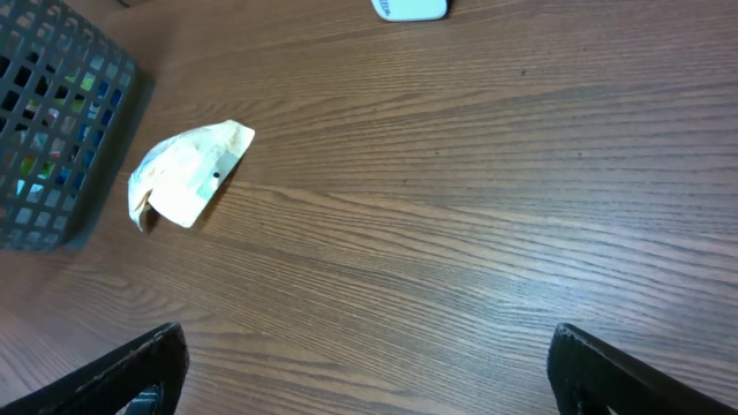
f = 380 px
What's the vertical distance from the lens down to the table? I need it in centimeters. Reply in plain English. It's 32.6cm up.
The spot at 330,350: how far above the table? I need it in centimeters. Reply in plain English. It's 0.0cm up.
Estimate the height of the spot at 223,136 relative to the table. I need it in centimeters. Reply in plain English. Its height is 2.4cm.
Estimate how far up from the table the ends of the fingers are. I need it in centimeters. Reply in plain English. The tips are 23.6cm up.
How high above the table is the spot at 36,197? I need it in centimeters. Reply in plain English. It's 10.5cm up.
